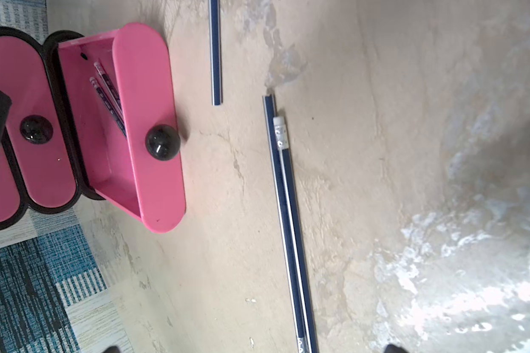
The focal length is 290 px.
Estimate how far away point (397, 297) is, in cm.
16.2
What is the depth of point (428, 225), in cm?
14.0
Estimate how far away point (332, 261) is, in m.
0.190
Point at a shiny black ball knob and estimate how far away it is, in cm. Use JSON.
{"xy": [163, 140], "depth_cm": 25.4}
